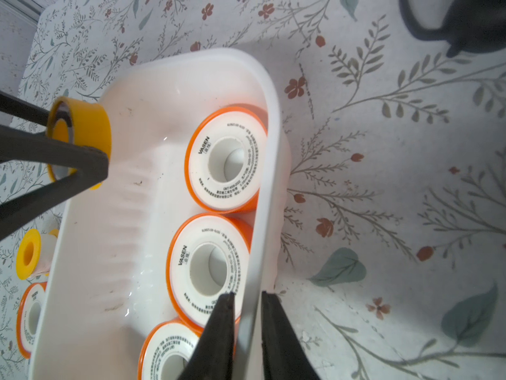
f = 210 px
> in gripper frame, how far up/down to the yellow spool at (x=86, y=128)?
6.1cm up
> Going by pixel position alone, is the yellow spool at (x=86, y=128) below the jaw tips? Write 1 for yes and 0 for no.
0
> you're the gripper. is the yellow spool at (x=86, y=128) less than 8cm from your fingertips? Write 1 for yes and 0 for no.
0
